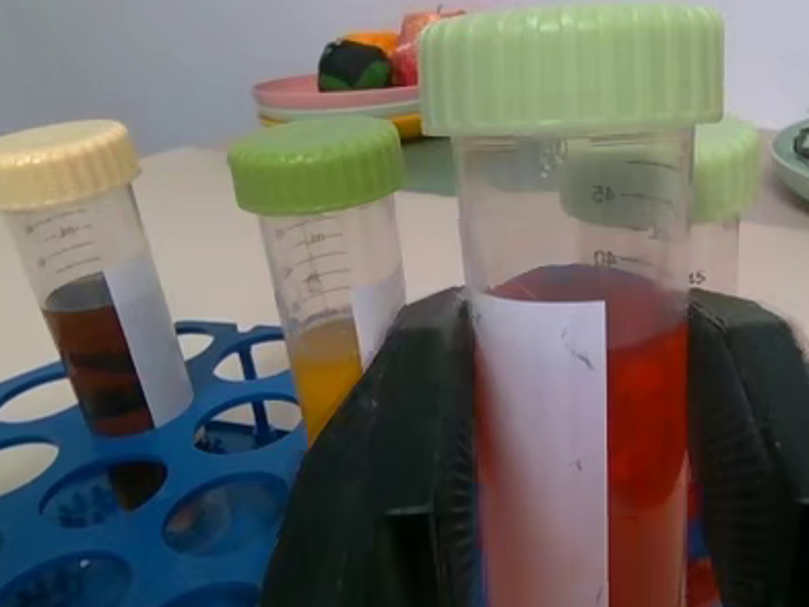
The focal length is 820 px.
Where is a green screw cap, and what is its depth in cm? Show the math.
Pixel: (314, 164)
Endpoints: (234, 179), (398, 151)
Span in the image = sqrt((398 - 234)^2 + (179 - 151)^2) = 166 px
True span ≈ 3.2 cm
Depth = focal length * true span / span in the image = 820 * 3.2 / 166 = 15.8 cm
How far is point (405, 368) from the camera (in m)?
0.082
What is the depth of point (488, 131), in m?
0.081
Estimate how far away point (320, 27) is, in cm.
76.6
